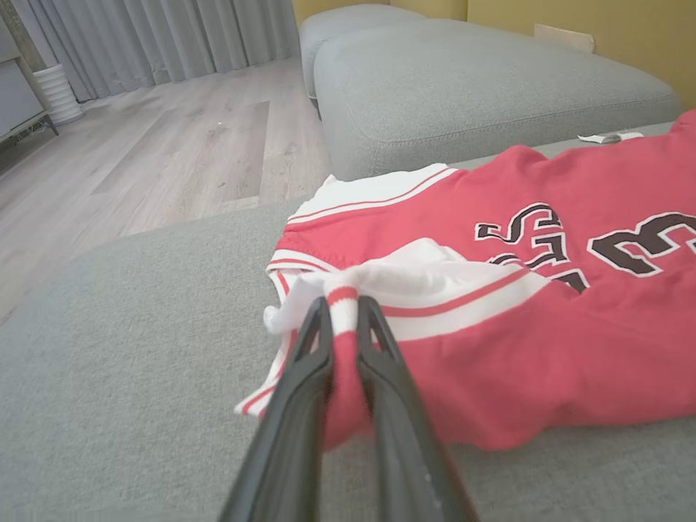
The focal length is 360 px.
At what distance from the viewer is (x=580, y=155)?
0.30 metres

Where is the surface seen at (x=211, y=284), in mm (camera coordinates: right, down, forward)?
(-102, 18, 262)

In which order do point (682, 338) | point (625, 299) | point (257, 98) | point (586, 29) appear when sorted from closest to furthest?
point (682, 338) → point (625, 299) → point (586, 29) → point (257, 98)

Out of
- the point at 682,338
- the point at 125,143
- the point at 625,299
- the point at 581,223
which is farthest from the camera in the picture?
the point at 125,143

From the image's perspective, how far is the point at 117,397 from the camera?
0.640 feet

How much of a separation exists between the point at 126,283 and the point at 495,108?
55.3 centimetres

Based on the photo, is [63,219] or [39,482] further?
[63,219]

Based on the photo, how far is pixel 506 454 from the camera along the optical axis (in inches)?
5.59

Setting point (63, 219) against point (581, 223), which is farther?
point (63, 219)

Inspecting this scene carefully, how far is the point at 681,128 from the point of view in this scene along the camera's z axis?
31.4 centimetres

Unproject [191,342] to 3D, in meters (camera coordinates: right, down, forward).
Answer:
(-0.099, 0.051, 0.218)

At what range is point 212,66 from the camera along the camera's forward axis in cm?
322.5

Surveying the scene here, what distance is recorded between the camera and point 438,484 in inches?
2.07

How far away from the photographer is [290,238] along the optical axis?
27.1cm

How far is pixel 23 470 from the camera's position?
0.17 metres

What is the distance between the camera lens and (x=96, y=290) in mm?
292

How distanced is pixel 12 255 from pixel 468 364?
1544 millimetres

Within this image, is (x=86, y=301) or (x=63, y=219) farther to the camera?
(x=63, y=219)

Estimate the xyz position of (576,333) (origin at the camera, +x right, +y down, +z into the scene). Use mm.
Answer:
(93, 30, 143)

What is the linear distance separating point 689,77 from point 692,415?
0.73m

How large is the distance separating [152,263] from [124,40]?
3.75m

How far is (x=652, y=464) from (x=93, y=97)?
14.030 ft

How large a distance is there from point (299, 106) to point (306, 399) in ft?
6.91
